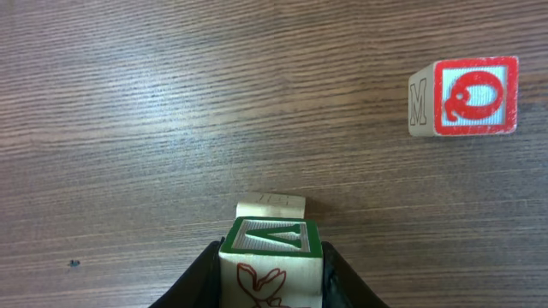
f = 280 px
The camera sees the green-lettered cube at <271, 244> at a depth of 85 millimeters.
The extra depth of point <178, 130> over point <323, 296> is 77 millimeters.
Of point <143, 277> and point <295, 38>, the one with the larger depth is point <143, 277>.
From the green-lettered cube at <271, 244> to point <178, 130> it is 100 millimeters.
Point <356, 12> sits 139 millimeters from the camera.
Measured in 3D, the distance from point <491, 117> to point <323, 296> is 93 millimeters.
